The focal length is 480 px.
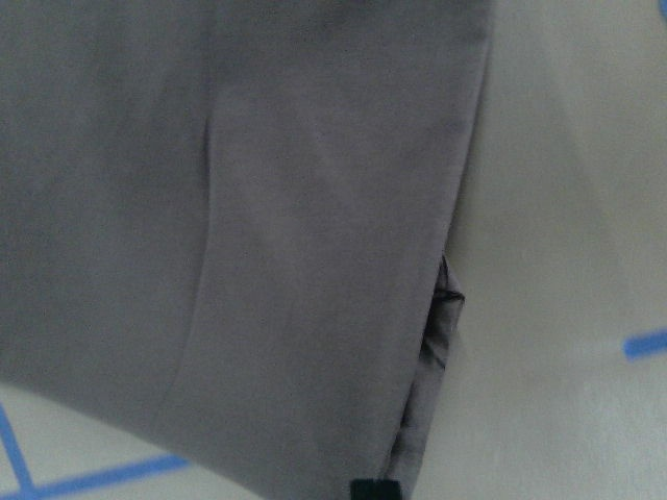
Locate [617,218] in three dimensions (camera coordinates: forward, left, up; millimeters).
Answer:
(214, -126, 13)

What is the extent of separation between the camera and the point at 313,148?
0.234 m

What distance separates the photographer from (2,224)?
25.6 cm

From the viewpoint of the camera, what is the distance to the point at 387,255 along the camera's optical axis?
22.9 cm

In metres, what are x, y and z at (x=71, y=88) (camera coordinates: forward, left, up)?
(0.249, 0.136, 0.083)

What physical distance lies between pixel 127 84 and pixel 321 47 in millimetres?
102

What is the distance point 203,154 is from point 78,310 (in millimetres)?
104

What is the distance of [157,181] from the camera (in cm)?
24.7

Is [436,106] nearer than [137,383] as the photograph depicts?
Yes

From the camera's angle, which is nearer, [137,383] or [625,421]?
[625,421]

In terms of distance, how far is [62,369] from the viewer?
0.251 metres

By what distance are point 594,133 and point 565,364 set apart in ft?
0.346

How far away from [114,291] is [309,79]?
0.145 m

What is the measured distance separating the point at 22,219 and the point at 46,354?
73 mm

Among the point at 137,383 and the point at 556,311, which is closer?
the point at 556,311

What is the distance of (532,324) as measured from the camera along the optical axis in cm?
22.6

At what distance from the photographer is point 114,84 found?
0.811ft

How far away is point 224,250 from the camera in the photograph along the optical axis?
0.786ft

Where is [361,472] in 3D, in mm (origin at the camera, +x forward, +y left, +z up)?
(225, -12, -105)

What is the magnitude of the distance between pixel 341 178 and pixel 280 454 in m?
0.136

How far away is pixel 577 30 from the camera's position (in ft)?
0.680
